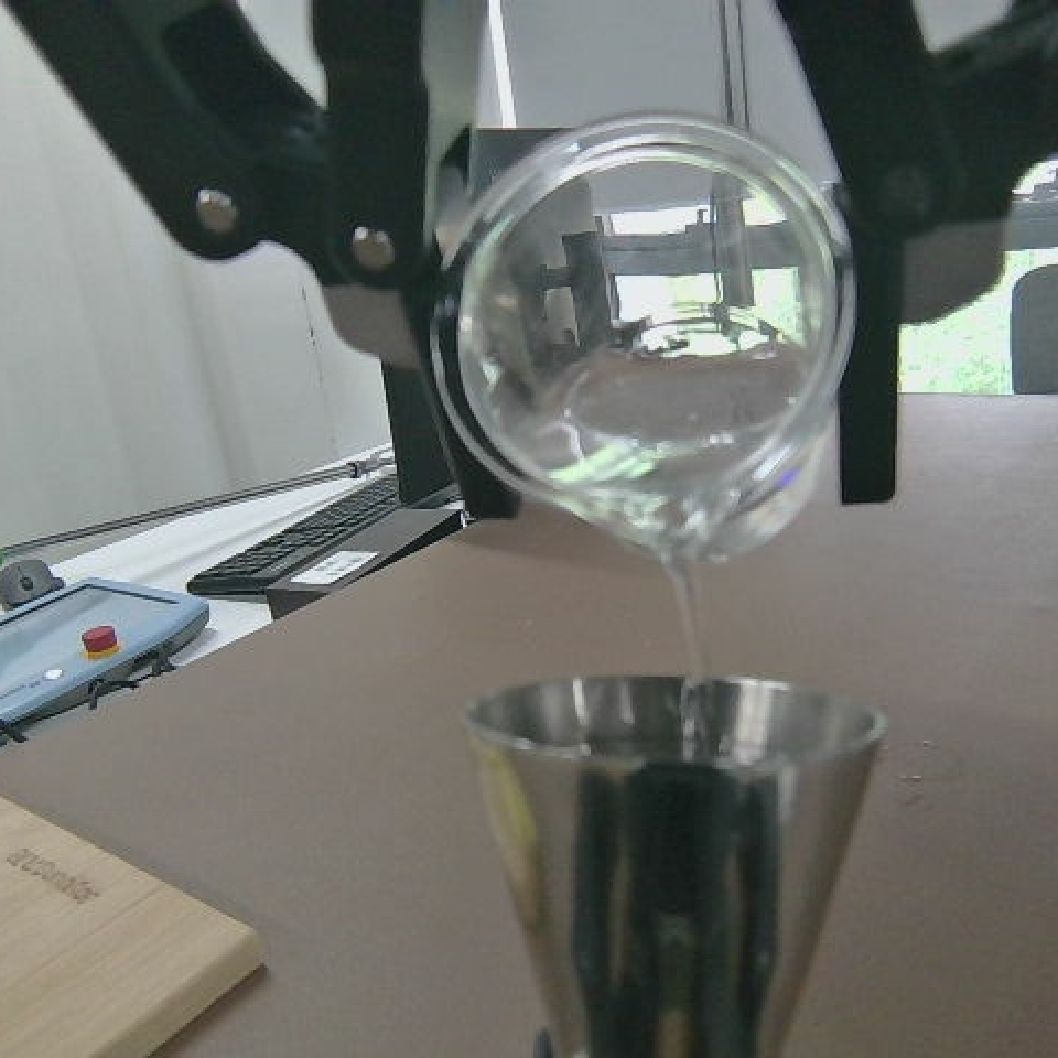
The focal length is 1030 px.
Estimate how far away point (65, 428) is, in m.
2.615
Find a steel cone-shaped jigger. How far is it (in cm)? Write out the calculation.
Location: (671, 849)
Opposite edges: (505, 867), (836, 867)
Size in pixels = 836 - 505 = 331 px
Physical size: about 3.6 cm
Depth = focal length * physical size / size in pixels = 1030 * 3.6 / 331 = 11.2 cm
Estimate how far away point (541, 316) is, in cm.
14.6
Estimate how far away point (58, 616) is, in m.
1.077
